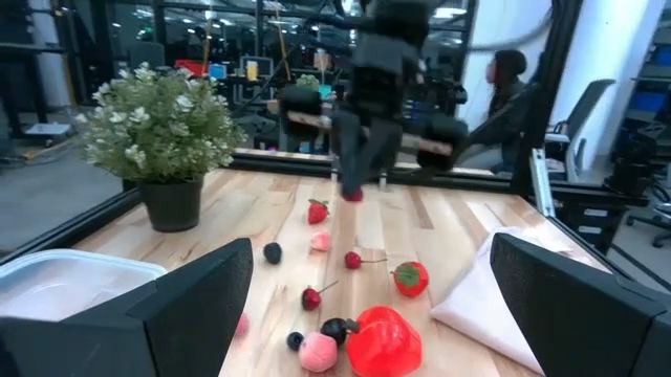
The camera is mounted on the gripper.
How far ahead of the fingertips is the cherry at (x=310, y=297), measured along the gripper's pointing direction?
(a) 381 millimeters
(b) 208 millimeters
(b) 208 millimeters
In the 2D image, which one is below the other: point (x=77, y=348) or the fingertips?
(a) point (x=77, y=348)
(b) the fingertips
(a) point (x=77, y=348)
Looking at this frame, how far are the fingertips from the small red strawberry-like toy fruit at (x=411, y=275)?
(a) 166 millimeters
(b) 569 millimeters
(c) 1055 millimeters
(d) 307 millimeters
(d) 307 millimeters
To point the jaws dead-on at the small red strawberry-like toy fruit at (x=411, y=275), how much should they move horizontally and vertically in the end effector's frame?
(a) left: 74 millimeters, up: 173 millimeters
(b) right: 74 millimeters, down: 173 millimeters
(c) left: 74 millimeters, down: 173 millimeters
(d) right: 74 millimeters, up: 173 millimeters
(b) right: 74 millimeters, down: 173 millimeters
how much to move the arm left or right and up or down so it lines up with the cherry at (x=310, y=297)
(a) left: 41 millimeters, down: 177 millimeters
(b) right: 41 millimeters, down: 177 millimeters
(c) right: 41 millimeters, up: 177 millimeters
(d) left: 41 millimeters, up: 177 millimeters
(a) left: 41 millimeters, down: 177 millimeters
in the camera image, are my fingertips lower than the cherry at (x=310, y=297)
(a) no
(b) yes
(a) no
